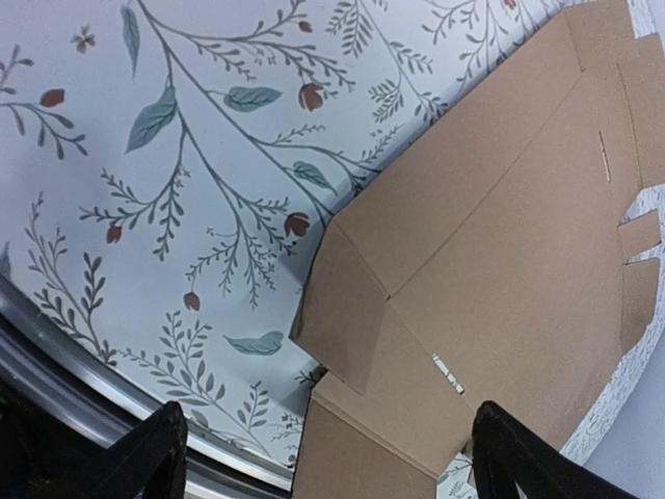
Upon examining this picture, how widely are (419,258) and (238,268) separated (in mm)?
95

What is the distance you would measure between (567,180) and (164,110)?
0.925ft

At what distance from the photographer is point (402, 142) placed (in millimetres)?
169

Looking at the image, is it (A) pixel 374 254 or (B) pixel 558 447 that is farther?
(B) pixel 558 447

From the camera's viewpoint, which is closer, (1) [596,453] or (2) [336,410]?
(2) [336,410]

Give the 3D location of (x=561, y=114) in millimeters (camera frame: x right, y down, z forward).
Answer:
(178, -99, 220)

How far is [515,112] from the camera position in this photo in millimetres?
194

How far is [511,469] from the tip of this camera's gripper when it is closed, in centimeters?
5.2

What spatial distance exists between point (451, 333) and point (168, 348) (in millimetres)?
167

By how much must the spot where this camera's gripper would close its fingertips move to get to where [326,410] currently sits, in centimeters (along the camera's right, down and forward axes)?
(-0.2, 3.5, 8.1)

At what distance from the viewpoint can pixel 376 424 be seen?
0.651ft

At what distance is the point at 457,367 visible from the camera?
0.744 ft

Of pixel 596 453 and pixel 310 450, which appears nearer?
pixel 310 450

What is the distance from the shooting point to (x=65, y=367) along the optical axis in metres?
0.12

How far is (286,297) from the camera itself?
0.530 feet

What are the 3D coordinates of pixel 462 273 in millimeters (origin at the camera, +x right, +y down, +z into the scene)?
(81, 18, 205)

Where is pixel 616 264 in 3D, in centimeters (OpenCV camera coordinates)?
(34.2, 2.4, 32.6)

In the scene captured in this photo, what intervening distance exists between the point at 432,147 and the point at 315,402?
0.467ft

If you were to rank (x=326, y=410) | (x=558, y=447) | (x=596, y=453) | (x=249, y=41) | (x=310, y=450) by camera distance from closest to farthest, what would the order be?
(x=249, y=41) → (x=310, y=450) → (x=326, y=410) → (x=558, y=447) → (x=596, y=453)

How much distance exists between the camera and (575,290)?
283 mm

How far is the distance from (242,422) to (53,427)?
10.0 centimetres

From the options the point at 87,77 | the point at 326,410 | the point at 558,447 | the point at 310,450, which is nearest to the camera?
the point at 87,77

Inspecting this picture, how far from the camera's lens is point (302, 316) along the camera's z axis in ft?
0.41

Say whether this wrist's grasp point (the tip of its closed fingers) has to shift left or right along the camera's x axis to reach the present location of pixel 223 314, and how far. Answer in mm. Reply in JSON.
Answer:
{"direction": "left", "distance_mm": 47}

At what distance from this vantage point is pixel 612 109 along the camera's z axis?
25.9cm

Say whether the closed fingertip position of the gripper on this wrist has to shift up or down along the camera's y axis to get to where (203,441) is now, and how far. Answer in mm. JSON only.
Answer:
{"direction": "down", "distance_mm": 52}

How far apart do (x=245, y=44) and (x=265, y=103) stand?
0.089 feet
